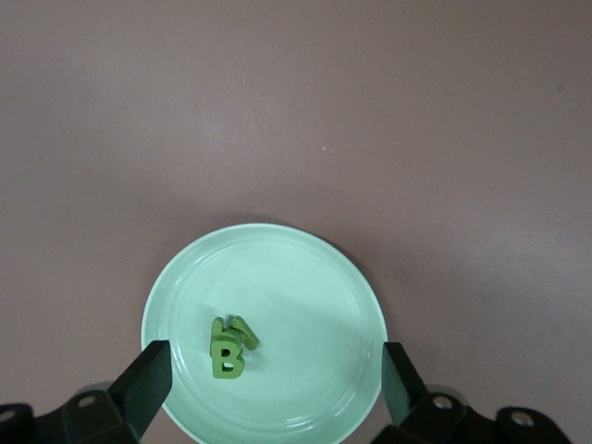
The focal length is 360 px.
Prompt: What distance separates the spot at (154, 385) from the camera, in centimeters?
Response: 13.4 cm

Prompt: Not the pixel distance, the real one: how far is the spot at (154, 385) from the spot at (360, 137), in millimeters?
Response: 231 mm

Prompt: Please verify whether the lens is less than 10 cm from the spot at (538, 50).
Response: nope

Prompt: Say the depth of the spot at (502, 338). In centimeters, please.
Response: 29.8 cm

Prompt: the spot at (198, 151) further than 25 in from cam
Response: nope

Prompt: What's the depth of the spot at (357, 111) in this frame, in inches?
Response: 11.4 in

